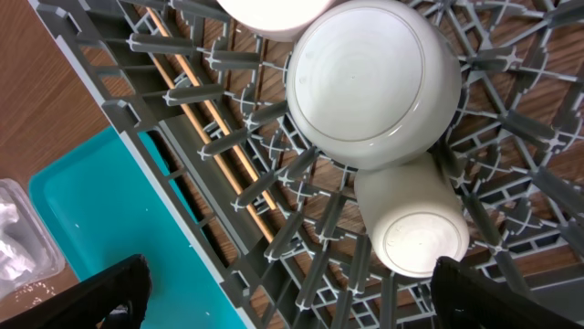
**Question:** A person stands in front of the camera, facing it. Which of their hands, left or right, is nearer to the white cup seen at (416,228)?
**Answer:** Left

**Question:** In an unaltered print of this photo, which half, right or left, should you tell a friend to check for the white cup?
**Answer:** Right

